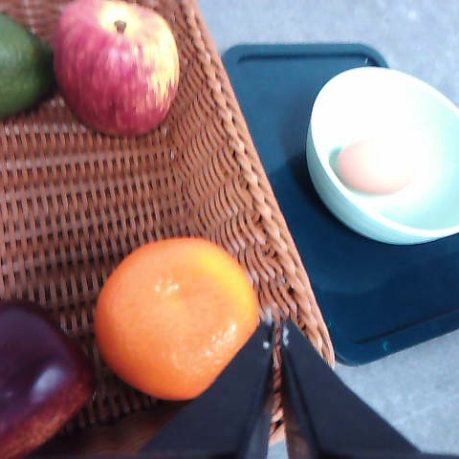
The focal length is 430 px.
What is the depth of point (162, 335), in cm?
19.0
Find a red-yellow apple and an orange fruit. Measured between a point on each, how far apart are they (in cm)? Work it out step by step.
Red-yellow apple: pixel (117, 62), depth ≈ 23.4 cm
Orange fruit: pixel (176, 313), depth ≈ 19.4 cm
Gap across the image ≈ 13.3 cm
Depth gap = 23.4 - 19.4 = 4.0 cm
Distance = sqrt(gap across the image^2 + depth gap^2) = sqrt(13.3^2 + 4.0^2) = 13.9 cm
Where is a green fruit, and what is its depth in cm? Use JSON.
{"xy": [8, 74], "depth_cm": 23.9}
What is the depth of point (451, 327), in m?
0.316
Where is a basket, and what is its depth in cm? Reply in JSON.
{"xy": [63, 196], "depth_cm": 26.0}
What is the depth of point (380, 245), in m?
0.334
